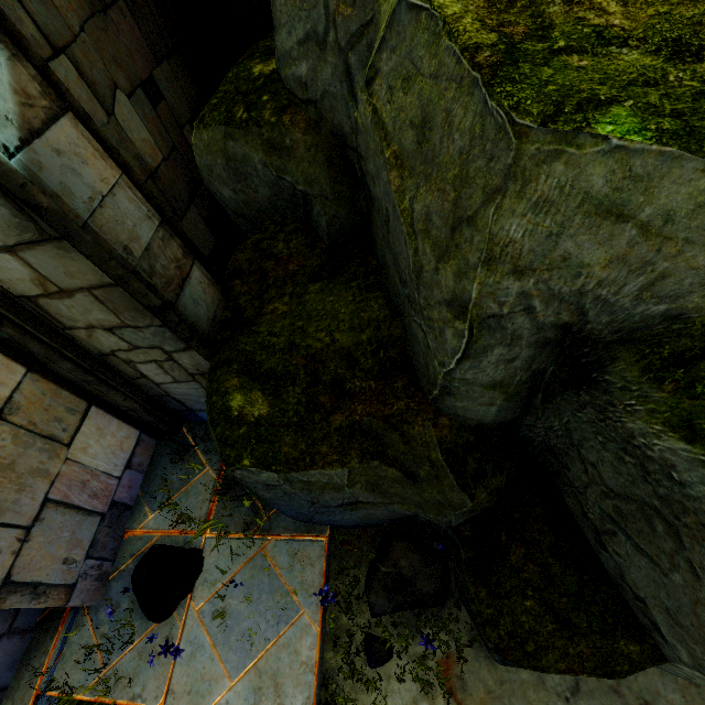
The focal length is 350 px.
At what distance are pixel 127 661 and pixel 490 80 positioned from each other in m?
4.40

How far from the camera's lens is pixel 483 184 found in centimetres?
133

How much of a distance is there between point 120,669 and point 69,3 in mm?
5734

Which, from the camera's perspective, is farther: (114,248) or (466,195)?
(114,248)

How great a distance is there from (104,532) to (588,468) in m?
3.87

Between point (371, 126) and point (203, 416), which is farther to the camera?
point (203, 416)

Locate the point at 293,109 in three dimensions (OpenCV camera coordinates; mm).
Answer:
(-484, -1996, 2896)

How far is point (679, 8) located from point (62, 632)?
18.1 ft

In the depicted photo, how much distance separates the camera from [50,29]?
3.00 m

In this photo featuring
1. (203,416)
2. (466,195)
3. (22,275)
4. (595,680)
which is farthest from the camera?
(203,416)

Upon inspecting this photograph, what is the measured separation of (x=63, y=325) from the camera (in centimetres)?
254

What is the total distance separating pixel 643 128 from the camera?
3.52 ft

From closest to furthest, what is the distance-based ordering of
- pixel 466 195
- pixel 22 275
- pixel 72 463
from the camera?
pixel 466 195, pixel 22 275, pixel 72 463

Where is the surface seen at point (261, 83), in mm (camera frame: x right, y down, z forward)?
(-797, -2362, 3092)

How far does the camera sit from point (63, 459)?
113 inches

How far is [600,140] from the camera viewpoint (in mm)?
1080

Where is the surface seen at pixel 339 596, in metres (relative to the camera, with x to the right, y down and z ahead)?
(-0.10, 2.02, 2.92)

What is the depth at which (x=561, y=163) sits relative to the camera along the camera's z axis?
3.76 ft

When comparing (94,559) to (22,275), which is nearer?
(22,275)

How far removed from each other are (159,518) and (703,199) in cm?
426

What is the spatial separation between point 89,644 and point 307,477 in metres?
2.54

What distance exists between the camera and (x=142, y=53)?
13.3 ft

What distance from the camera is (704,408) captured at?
1174mm
